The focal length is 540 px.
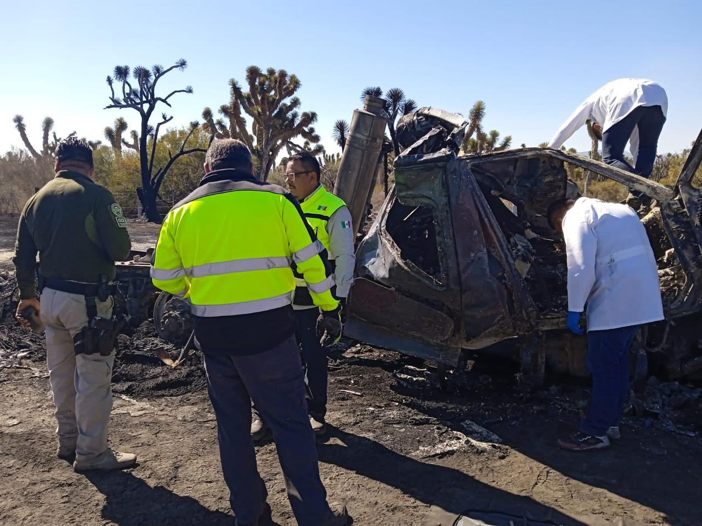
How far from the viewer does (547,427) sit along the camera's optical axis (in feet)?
12.4

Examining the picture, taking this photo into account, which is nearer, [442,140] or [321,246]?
[321,246]

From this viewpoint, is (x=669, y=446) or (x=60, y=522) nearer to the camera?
(x=60, y=522)

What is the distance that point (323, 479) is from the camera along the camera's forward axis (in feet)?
10.5

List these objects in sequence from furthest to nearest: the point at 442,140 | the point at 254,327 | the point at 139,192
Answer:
the point at 139,192 → the point at 442,140 → the point at 254,327

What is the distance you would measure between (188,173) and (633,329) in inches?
1152

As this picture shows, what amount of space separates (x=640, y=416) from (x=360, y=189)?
144 inches

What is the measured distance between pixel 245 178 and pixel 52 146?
37064 millimetres

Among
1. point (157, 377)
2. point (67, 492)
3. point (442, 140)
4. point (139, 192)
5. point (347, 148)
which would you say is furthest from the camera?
point (139, 192)

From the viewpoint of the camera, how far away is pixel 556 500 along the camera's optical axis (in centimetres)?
291

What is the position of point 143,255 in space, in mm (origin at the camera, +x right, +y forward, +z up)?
(-2765, 7238, 99)

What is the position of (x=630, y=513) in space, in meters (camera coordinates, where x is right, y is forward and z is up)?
(1.43, 2.78, -1.28)

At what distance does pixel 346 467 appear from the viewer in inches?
131

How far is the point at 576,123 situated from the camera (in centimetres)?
515

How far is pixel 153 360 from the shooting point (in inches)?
214

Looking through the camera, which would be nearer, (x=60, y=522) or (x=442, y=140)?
(x=60, y=522)

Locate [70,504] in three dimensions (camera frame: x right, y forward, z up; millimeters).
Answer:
(-1526, 2947, -1317)

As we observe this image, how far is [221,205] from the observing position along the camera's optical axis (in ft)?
7.75

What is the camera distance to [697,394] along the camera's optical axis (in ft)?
13.1

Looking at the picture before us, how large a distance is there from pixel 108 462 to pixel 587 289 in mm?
3097

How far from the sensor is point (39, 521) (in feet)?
9.14

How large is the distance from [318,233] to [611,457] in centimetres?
230

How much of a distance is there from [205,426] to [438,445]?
65.5 inches
